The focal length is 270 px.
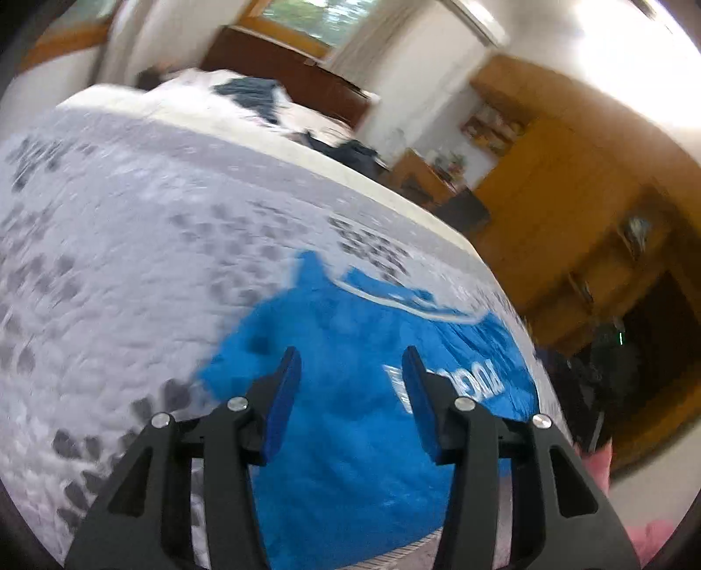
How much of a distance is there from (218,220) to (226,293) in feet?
0.360

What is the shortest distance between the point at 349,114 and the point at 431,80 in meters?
1.116

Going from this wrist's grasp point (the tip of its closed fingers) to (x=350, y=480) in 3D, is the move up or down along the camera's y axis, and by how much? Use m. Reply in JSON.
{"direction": "down", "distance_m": 0.097}

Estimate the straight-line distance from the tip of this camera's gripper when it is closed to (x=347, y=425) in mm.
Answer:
83

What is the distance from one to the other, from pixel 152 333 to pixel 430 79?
346.0 cm

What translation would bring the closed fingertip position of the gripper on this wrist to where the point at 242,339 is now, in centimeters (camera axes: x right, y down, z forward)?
(-8.4, 0.3, 6.0)

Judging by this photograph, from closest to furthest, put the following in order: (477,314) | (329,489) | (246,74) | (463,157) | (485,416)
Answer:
(485,416)
(329,489)
(477,314)
(246,74)
(463,157)

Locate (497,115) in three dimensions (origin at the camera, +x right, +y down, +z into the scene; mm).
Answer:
(1773, -2143, 2437)

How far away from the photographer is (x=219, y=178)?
328 millimetres

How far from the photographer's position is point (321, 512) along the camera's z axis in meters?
0.129

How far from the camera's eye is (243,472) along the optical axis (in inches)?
2.04

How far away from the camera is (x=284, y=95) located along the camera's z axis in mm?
1937

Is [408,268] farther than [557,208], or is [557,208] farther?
[557,208]

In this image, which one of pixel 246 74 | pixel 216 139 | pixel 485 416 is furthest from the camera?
pixel 246 74

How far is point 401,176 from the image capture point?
2943 millimetres

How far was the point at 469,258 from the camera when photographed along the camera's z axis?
0.843m

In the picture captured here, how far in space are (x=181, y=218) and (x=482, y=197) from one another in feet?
7.652

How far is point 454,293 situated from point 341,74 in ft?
8.761

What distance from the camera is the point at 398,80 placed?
7.535ft

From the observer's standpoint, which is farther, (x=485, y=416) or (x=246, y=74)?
(x=246, y=74)

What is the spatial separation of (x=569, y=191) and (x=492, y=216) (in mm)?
706

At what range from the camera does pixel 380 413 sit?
20.3 cm

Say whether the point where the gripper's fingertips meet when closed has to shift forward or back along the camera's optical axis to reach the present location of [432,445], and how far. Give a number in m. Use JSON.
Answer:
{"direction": "back", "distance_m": 0.059}

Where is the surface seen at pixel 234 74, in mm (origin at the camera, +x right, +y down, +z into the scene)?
(-1040, -1878, 1608)

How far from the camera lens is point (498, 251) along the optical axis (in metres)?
1.861

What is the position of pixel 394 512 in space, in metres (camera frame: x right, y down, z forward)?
(0.031, 0.164, 0.146)
